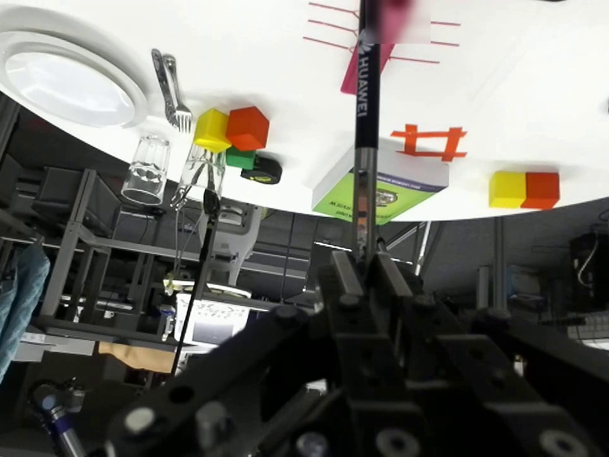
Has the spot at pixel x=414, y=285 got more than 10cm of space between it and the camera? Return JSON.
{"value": true}

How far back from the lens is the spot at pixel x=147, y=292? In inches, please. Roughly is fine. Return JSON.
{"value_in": 182}

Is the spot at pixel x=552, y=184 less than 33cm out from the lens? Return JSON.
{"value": false}

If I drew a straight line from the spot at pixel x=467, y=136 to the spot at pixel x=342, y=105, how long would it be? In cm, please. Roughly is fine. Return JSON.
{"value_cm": 20}

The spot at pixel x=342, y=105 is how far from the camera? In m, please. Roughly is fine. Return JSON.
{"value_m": 0.68}

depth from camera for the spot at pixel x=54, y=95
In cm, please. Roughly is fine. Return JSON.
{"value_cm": 74}

